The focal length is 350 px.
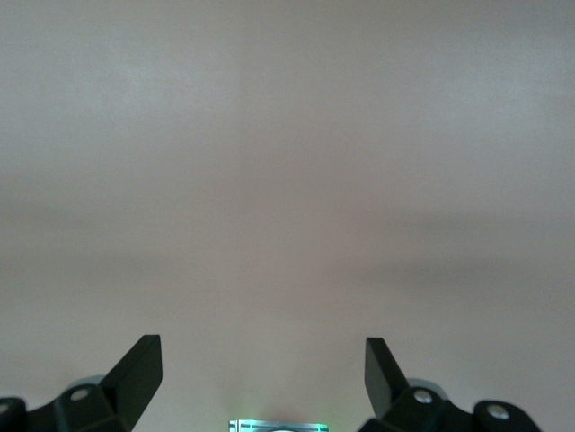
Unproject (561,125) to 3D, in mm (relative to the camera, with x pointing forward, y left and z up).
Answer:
(529, -417, 141)

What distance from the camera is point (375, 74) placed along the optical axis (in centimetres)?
52.0

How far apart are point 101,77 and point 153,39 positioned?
0.103 m

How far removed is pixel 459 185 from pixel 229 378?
53.7 cm

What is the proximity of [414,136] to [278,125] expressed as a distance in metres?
0.212

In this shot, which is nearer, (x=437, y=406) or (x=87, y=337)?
(x=437, y=406)

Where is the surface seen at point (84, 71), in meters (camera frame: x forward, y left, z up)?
(0.533, 0.319, 0.226)

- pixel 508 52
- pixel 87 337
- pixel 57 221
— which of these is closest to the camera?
pixel 508 52

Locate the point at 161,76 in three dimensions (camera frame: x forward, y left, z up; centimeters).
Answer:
(53.1, 19.8, 21.6)

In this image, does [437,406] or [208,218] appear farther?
[208,218]

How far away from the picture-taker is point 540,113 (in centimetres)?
52.6

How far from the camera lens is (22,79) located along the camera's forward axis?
0.539 meters

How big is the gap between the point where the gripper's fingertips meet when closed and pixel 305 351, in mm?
512

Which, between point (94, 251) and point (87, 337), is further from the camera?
point (87, 337)

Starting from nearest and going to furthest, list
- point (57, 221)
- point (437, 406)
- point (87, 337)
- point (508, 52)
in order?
point (437, 406), point (508, 52), point (57, 221), point (87, 337)

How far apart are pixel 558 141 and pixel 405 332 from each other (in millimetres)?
395

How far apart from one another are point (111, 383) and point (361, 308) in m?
0.544

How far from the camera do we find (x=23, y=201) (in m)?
0.587

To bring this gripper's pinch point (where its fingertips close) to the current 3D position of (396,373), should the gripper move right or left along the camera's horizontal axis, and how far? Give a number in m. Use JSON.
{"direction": "right", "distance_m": 0.047}

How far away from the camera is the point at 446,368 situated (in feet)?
2.093

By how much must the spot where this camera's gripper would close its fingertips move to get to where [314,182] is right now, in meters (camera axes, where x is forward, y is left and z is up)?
(0.399, -0.051, 0.116)

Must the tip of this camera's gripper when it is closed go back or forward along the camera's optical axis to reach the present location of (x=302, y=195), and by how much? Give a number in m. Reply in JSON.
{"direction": "forward", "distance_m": 0.405}

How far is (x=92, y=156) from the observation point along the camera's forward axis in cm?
56.4

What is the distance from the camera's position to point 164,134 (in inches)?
21.74

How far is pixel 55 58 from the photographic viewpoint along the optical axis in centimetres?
53.0

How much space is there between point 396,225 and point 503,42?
1.016 ft

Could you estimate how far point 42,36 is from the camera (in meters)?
0.523
